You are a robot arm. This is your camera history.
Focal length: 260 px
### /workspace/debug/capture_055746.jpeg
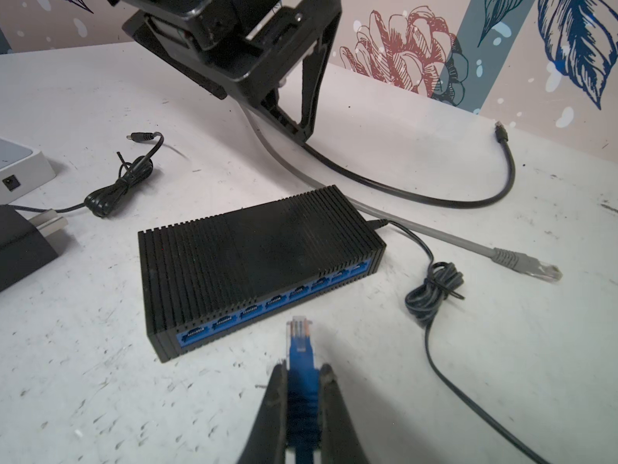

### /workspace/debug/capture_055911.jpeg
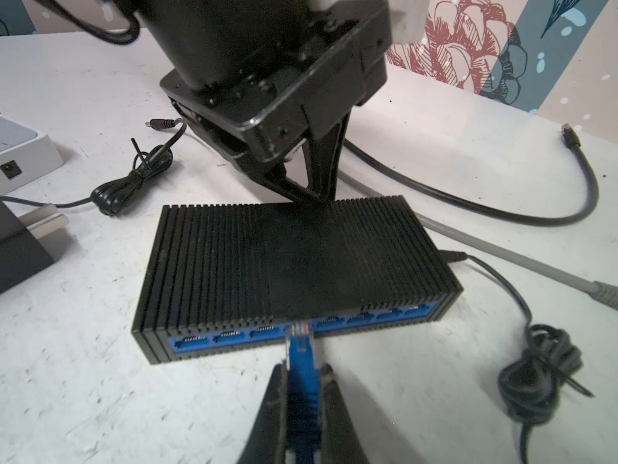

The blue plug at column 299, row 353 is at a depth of ten centimetres.
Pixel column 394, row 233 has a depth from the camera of fourteen centimetres.
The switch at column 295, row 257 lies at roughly twelve centimetres from the camera.
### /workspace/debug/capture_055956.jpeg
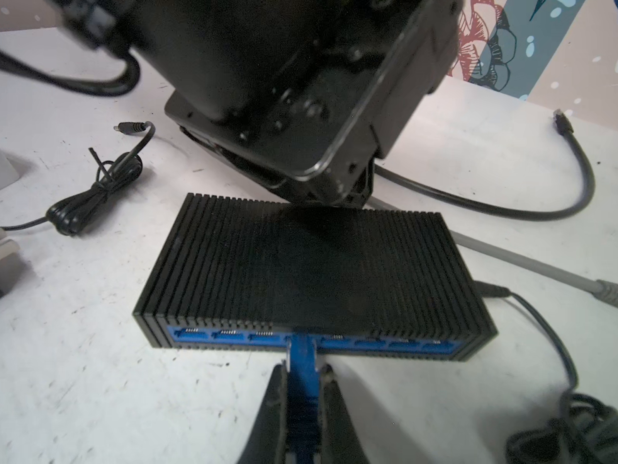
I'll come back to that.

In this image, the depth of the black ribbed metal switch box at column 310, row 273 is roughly eleven centimetres.
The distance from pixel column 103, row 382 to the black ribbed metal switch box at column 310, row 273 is nine centimetres.
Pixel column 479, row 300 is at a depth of eleven centimetres.
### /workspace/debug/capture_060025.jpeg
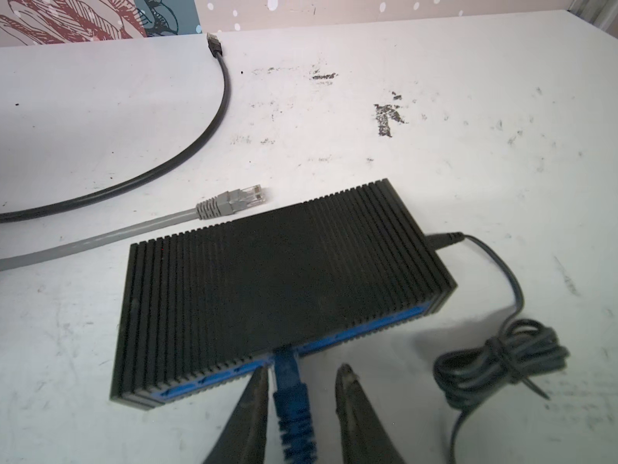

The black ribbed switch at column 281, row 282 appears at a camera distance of twelve centimetres.
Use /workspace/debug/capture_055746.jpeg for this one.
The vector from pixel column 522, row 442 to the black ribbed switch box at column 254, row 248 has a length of sixteen centimetres.
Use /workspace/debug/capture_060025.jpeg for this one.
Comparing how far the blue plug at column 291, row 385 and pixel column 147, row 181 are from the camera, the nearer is the blue plug at column 291, row 385.
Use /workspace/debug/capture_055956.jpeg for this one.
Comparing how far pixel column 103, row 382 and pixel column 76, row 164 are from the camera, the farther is pixel column 76, row 164.
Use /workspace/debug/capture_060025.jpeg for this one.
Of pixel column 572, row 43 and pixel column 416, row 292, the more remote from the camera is pixel column 572, row 43.
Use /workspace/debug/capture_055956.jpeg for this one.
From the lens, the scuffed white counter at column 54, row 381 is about ten centimetres away.
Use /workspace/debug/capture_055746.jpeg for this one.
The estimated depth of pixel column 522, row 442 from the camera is thirteen centimetres.
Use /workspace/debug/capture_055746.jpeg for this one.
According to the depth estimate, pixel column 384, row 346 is fifteen centimetres from the camera.
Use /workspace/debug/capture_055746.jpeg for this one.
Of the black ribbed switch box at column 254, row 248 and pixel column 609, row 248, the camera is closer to the black ribbed switch box at column 254, row 248.
